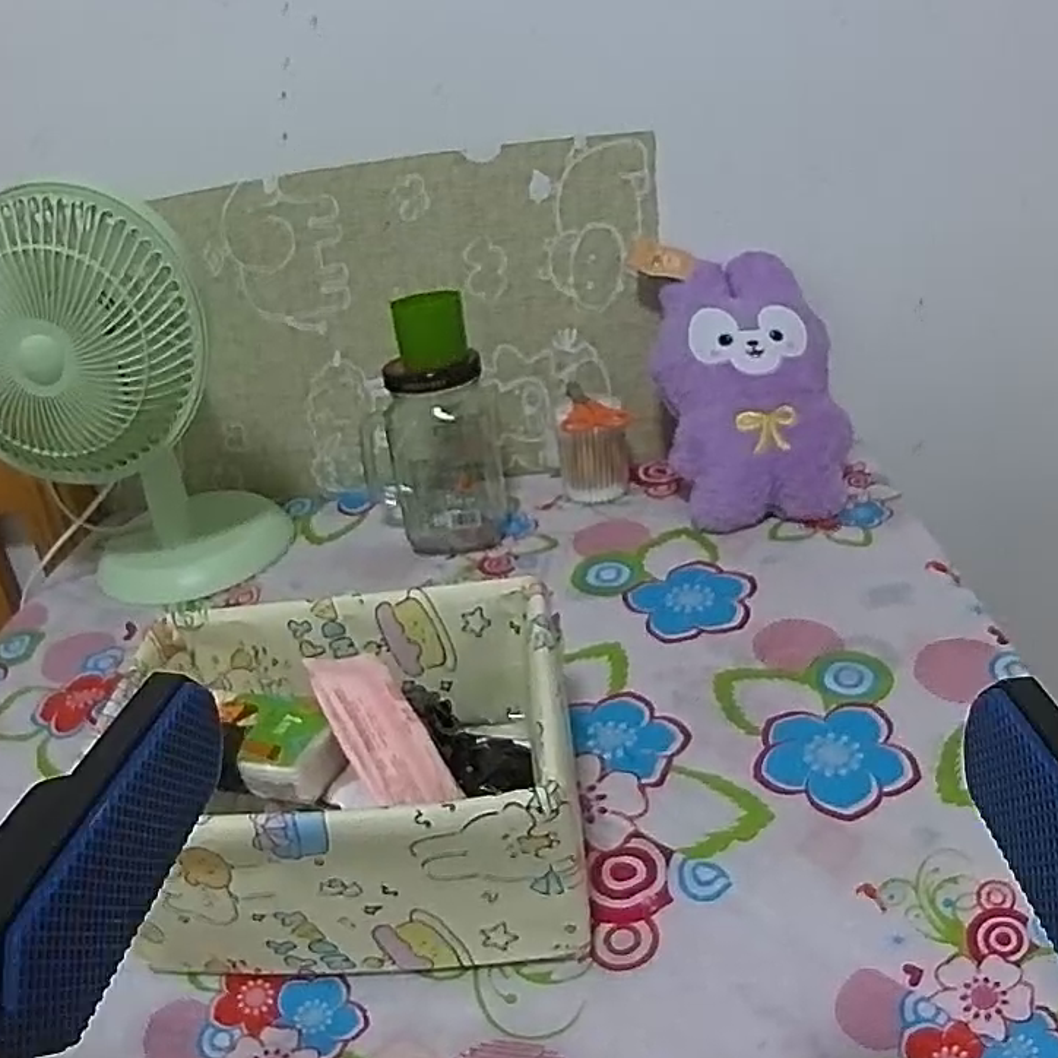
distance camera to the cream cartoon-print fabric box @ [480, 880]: 29 cm
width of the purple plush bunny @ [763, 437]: 12 cm
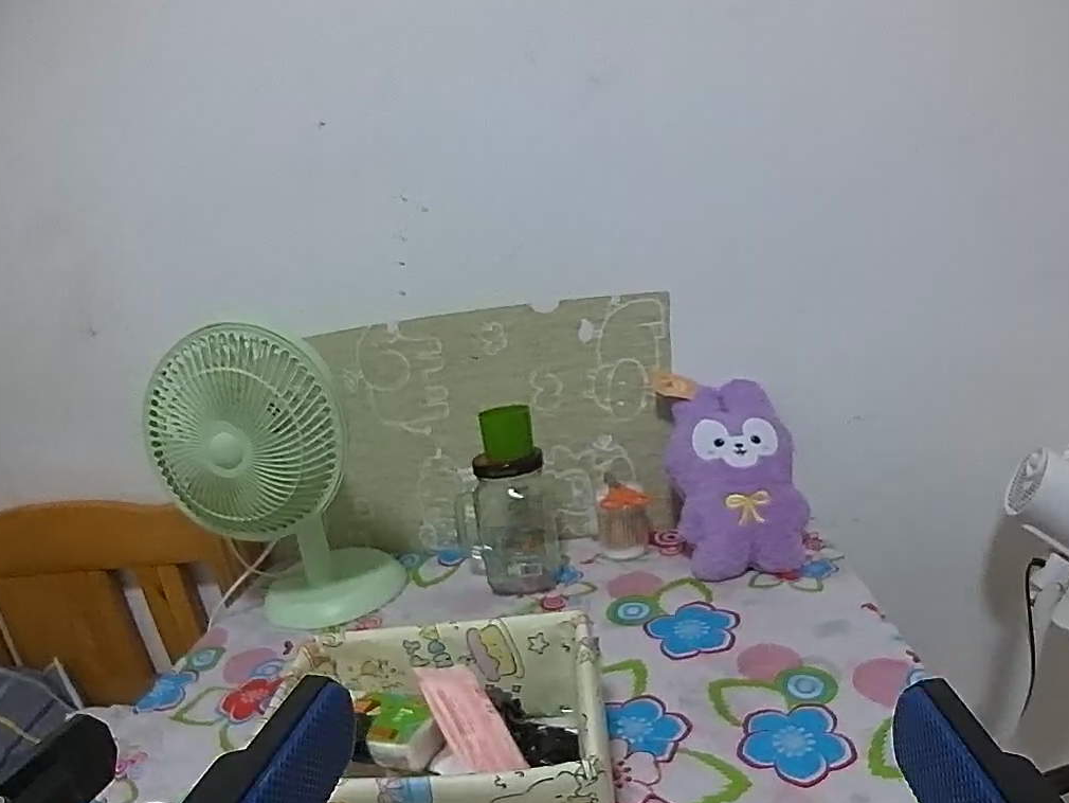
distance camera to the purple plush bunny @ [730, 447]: 67 cm
